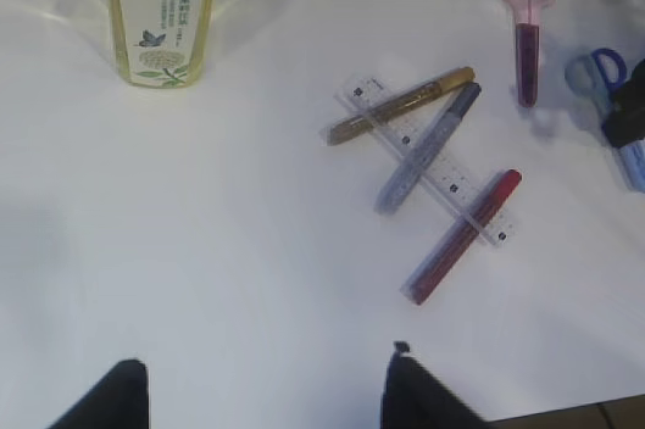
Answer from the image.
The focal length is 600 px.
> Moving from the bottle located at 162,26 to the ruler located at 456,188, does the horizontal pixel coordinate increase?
yes
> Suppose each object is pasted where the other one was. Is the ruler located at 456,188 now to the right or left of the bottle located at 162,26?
left
